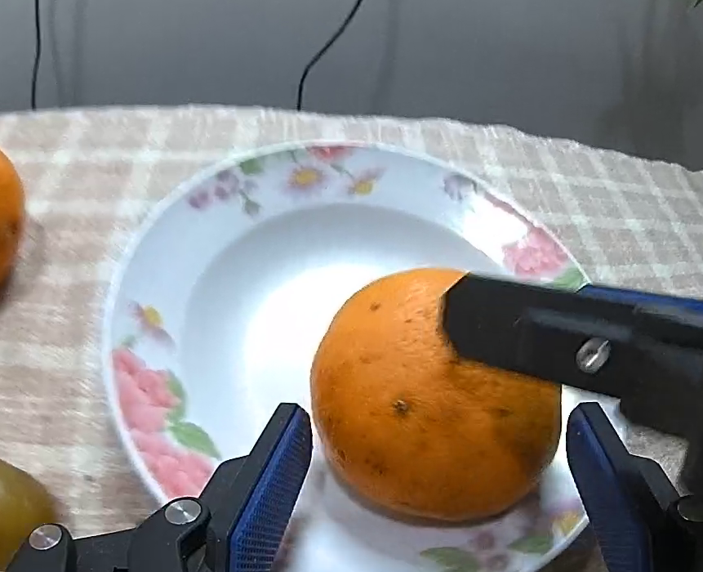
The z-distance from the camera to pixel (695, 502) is 6.7 cm.
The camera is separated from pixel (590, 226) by 27.1 cm.
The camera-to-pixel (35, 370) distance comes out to 15.6 cm.
